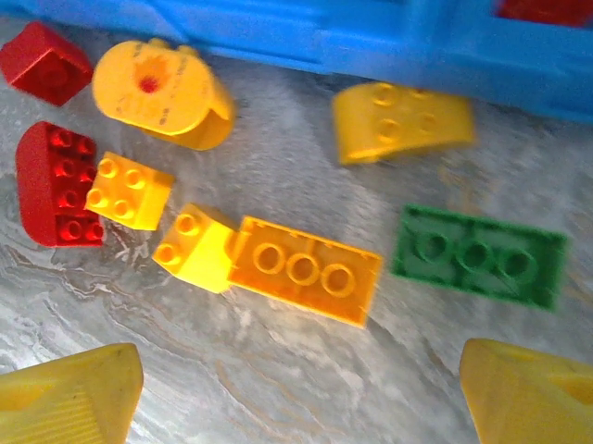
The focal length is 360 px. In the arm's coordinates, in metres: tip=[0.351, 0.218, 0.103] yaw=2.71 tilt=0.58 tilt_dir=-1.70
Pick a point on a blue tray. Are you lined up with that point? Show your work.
Blue tray: at (371, 37)
Going straight down, the gripper lands at: (329, 319)
Error right in the image: about 0.022 m
Error up in the image: about 0.104 m
Image right, in the arm's axes = (cos(yaw), sin(yaw)) = (cos(2.71), sin(2.71)) = (-0.908, 0.418)
Image up, in the arm's axes = (-sin(yaw), cos(yaw)) = (-0.418, -0.908)
Move = error right * image right + error up * image up = 0.022 * (-0.908, 0.418) + 0.104 * (-0.418, -0.908) = (-0.063, -0.085) m
Target = tip + move = (0.351, 0.218) + (-0.063, -0.085) = (0.288, 0.133) m
Distance to move = sqrt((-0.063)^2 + (-0.085)^2) = 0.106 m
Lined up (within 0.02 m)? 0.106 >= 0.02, so no
